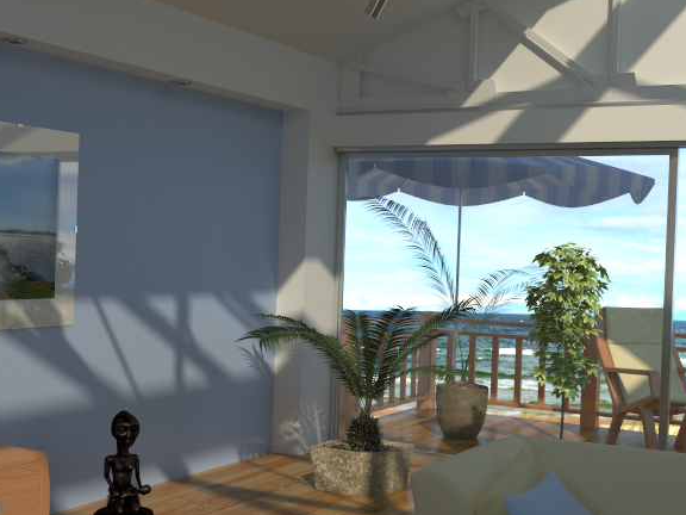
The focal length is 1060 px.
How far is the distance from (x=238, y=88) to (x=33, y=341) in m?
1.92

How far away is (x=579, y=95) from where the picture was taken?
623 cm

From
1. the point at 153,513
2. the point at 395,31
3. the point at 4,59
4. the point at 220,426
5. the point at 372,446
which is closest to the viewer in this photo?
the point at 4,59

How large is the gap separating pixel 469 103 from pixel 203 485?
9.21ft

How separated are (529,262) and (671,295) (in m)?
0.86

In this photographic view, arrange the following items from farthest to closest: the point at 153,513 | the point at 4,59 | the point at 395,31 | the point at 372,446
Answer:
the point at 395,31 > the point at 372,446 > the point at 153,513 > the point at 4,59

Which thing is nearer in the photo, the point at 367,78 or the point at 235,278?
the point at 235,278

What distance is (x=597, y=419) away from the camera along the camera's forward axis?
246 inches

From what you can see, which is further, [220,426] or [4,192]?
[220,426]

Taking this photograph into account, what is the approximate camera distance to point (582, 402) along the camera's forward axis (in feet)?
20.6

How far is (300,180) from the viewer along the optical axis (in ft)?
22.1

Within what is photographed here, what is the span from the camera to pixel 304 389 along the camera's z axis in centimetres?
677

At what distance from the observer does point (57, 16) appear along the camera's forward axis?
475cm

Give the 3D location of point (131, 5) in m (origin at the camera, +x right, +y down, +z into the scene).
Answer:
(-1.04, -1.24, 5.18)

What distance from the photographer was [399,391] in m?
6.86

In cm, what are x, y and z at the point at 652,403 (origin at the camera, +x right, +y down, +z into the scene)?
(178, 84, 608)

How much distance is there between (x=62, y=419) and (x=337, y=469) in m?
1.51

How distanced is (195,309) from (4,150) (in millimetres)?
1672

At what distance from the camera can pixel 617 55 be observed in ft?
20.1

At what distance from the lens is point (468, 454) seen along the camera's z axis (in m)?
3.57

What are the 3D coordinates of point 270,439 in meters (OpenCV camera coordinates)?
(-0.47, 1.17, 6.82)

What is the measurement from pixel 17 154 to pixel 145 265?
1.07 meters

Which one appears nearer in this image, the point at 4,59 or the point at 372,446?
the point at 4,59
